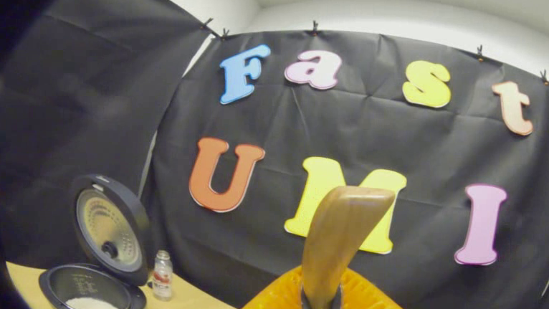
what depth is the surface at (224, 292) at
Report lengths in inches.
27.3
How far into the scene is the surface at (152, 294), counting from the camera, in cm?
54.3
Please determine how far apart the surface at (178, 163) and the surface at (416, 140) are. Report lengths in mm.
940
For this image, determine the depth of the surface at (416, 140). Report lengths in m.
0.667
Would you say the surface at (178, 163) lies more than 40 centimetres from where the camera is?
yes
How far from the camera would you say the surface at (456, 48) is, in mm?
714
